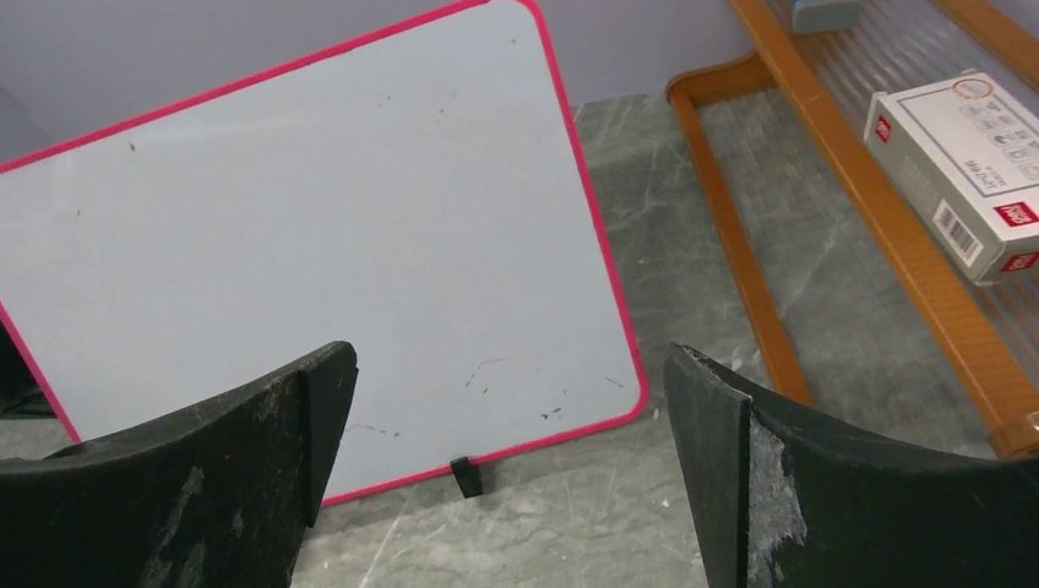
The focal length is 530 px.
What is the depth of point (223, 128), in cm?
33.3
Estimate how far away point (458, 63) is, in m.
0.326
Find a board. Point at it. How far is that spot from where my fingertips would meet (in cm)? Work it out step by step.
Where the fingertips would meet: at (508, 358), depth: about 14.9 cm
Board: at (348, 201), depth: about 34.5 cm
Forward = object depth - fingertip depth = 34.5 - 14.9 = 19.6 cm
Right of the fingertips: about -11.2 cm
Down from the fingertips: about -7.7 cm
Straight-line distance = sqrt(forward^2 + right^2 + down^2) = sqrt(19.6^2 + (-11.2)^2 + (-7.7)^2) = 23.9 cm
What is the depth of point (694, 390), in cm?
12.1
